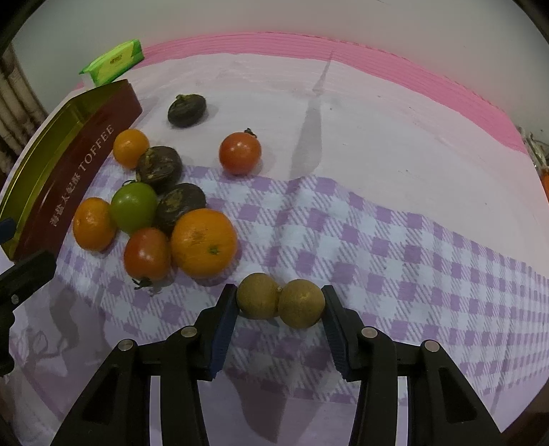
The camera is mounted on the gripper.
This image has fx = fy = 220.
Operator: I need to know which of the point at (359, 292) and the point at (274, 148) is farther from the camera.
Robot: The point at (274, 148).
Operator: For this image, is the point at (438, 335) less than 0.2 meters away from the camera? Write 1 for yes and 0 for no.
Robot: 1
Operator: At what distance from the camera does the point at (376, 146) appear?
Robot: 0.178 meters.
